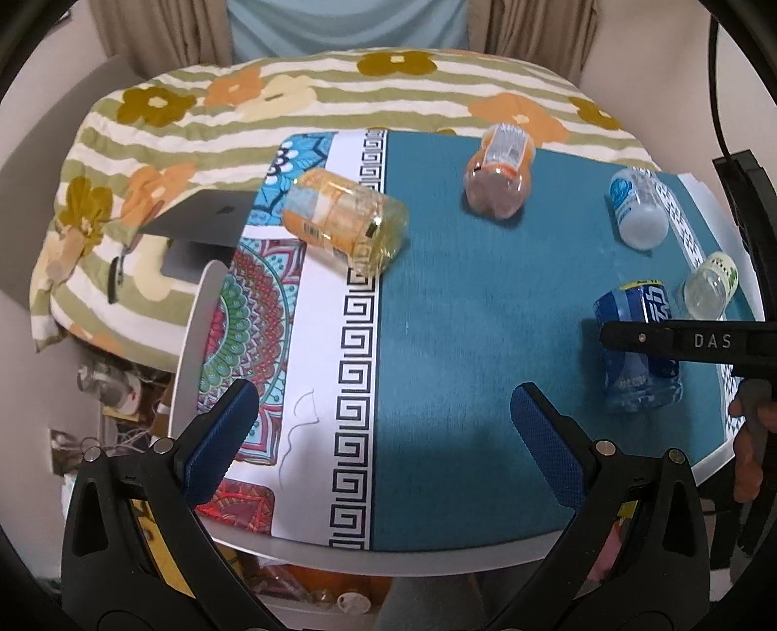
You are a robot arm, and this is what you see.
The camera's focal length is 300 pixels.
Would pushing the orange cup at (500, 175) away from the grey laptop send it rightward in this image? Yes.
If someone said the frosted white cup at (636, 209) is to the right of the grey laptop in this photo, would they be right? Yes.
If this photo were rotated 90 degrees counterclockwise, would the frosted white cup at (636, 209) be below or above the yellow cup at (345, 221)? Above.
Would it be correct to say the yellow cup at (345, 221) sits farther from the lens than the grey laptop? No.
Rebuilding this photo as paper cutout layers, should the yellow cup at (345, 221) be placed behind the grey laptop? No.
